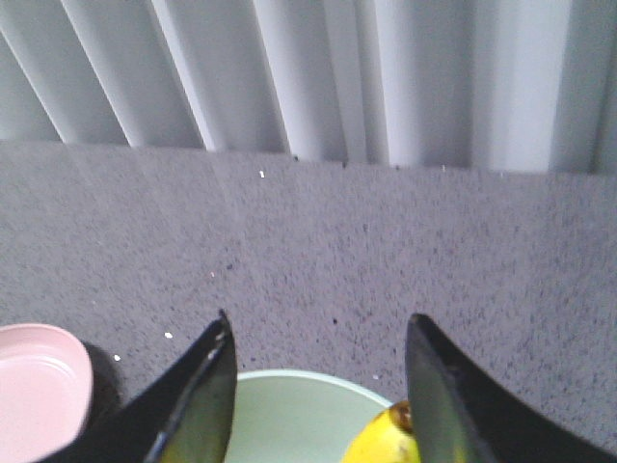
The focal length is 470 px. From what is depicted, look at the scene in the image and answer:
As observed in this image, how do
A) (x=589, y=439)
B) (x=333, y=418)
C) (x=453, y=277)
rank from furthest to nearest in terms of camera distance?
(x=453, y=277), (x=589, y=439), (x=333, y=418)

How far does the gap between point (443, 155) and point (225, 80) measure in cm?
28.4

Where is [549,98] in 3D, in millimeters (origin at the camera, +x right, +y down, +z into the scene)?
(219, -113, 441)

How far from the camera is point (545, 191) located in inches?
18.01

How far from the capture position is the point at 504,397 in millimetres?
75

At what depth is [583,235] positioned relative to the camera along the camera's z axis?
403mm

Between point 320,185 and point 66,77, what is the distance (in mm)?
439

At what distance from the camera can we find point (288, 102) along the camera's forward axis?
0.57 metres

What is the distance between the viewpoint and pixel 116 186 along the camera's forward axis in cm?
63.0

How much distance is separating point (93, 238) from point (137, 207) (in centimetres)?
6.3

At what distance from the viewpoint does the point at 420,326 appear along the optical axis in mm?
102

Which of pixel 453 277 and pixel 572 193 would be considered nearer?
pixel 453 277

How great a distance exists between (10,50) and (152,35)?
10.34 inches

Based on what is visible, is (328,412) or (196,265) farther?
(196,265)

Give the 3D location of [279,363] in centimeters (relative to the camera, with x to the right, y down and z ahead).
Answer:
(-2.5, 10.6, 35.4)

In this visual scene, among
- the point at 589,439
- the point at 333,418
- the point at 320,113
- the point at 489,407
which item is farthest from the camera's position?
the point at 320,113

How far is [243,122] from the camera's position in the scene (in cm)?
62.8

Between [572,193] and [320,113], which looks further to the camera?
[320,113]

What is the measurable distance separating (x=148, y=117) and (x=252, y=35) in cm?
22.9

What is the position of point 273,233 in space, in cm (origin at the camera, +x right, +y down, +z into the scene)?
(-4.0, 1.3, 48.2)

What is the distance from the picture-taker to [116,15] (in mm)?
594

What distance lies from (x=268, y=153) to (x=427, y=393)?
0.56 meters

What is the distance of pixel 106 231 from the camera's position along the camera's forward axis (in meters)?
0.55
